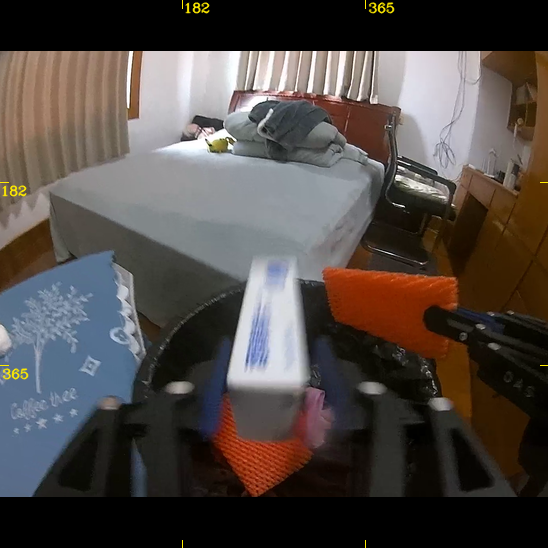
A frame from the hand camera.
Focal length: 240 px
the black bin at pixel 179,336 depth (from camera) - 258 millimeters
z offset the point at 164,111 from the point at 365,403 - 2000 millimeters
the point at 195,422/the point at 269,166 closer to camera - the point at 195,422
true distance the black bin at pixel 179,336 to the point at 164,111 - 2854 millimeters
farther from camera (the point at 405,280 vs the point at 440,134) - the point at 440,134
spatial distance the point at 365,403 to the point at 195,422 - 56 millimeters
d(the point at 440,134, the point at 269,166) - 1712 millimeters
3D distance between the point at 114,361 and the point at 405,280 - 316 millimeters
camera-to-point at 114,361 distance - 232 millimeters
